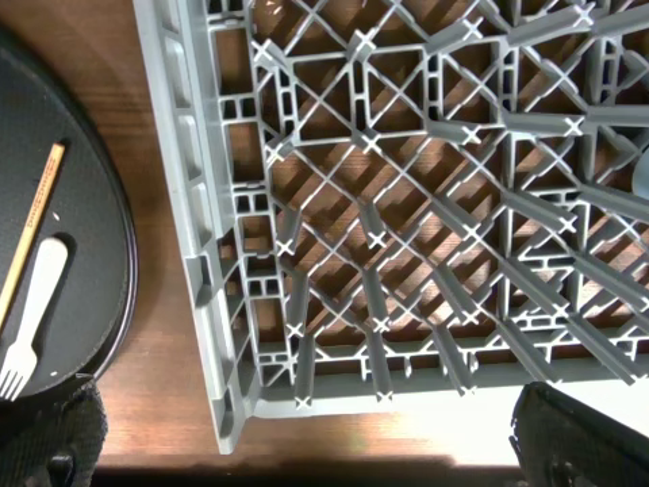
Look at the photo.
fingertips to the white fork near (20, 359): 40.1 centimetres
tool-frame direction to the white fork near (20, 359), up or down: down
